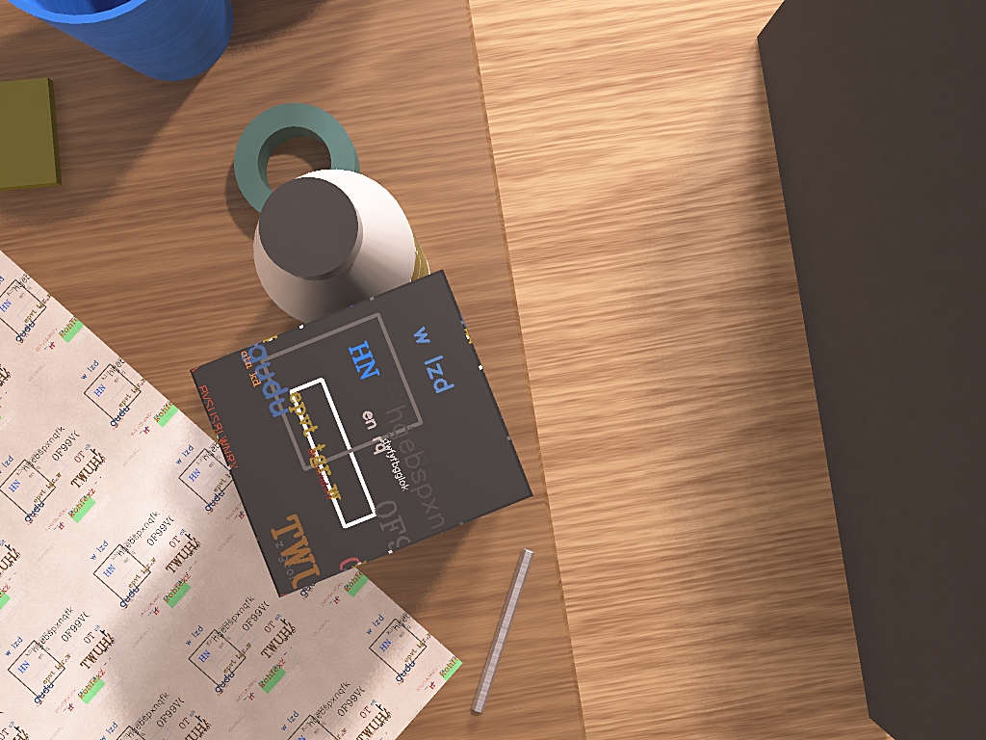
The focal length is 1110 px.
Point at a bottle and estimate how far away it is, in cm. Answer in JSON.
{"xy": [333, 244], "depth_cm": 33.4}
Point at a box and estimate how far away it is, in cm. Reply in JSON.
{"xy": [361, 433], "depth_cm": 30.3}
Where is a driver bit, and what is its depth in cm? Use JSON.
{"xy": [503, 630], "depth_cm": 49.3}
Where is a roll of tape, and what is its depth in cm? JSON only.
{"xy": [280, 130], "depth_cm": 48.5}
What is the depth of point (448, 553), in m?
0.499
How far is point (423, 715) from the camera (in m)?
0.497
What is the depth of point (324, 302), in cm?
36.8
